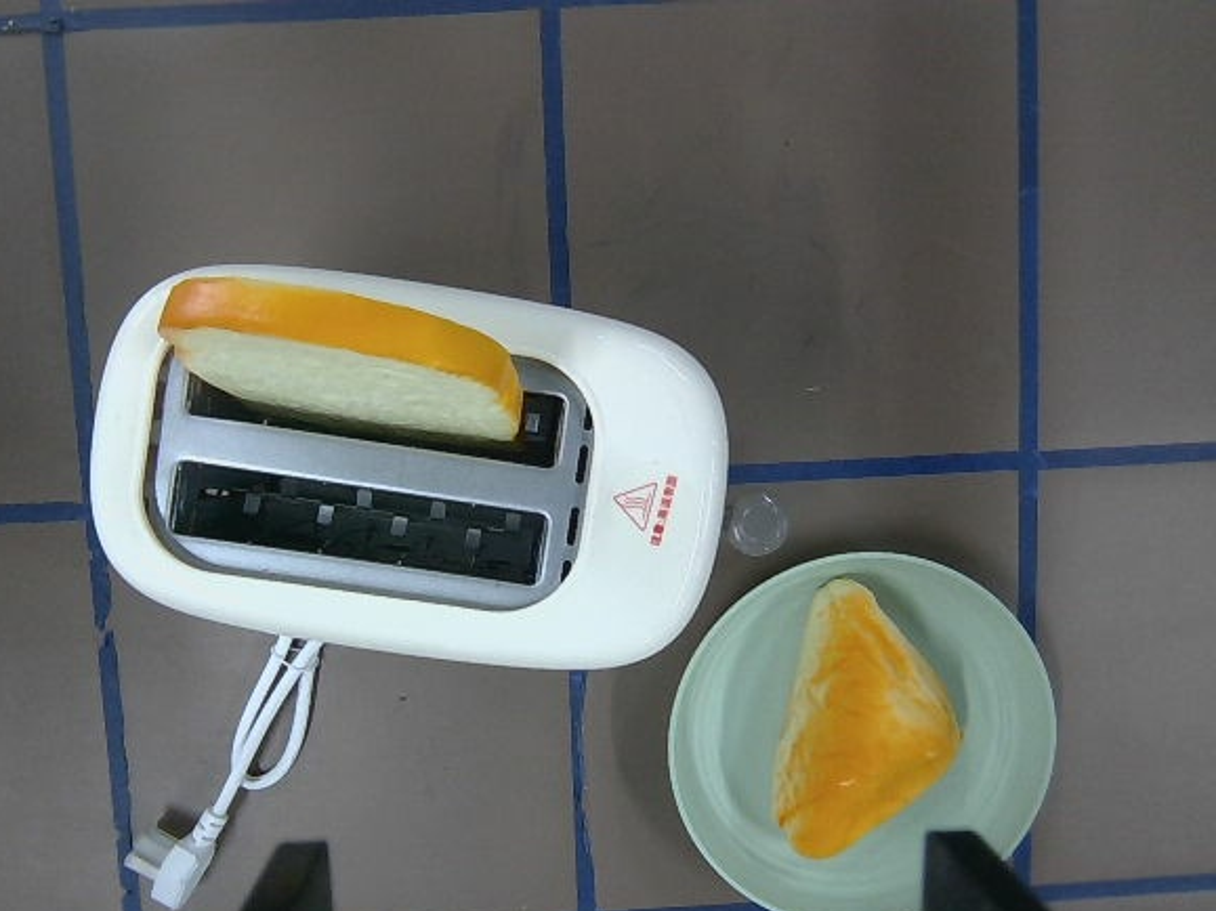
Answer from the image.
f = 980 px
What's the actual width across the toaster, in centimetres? 12.8 centimetres
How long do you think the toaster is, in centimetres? 21.7 centimetres
